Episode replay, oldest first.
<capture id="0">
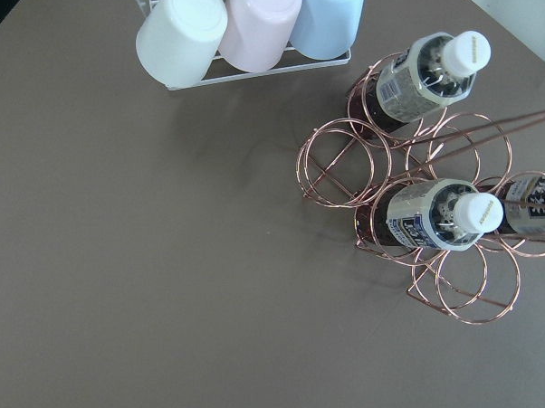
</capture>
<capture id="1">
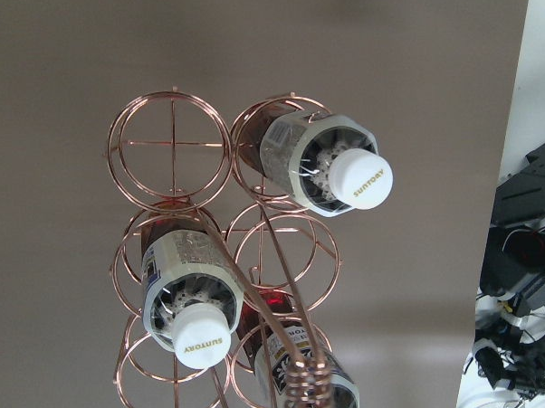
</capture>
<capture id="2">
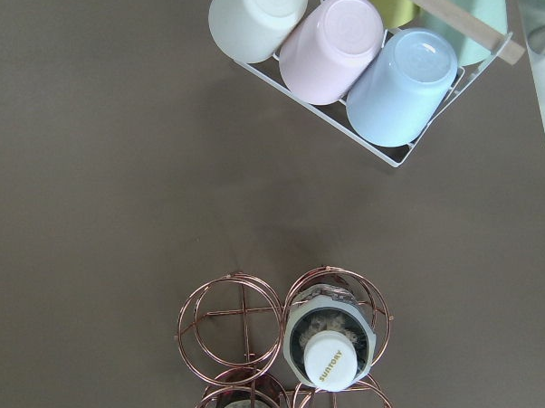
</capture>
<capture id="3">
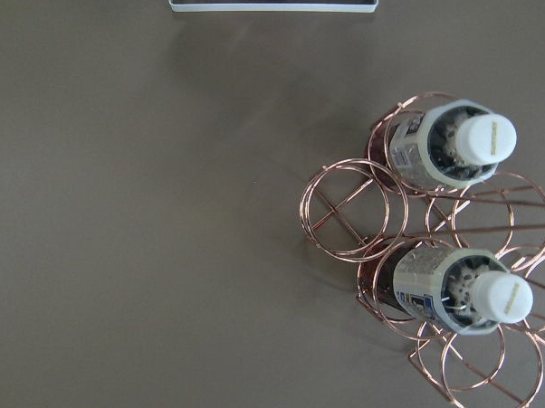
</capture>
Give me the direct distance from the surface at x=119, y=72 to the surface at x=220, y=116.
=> Approx. 131 mm.
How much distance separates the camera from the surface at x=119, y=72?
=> Approx. 497 mm.
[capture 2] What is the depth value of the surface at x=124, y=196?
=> Approx. 477 mm.
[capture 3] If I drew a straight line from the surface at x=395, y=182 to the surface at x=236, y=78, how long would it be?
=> Approx. 221 mm.
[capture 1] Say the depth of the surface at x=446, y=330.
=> Approx. 574 mm.
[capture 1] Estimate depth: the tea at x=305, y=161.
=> Approx. 272 mm.
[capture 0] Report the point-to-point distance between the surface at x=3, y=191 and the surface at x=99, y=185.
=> Approx. 110 mm.
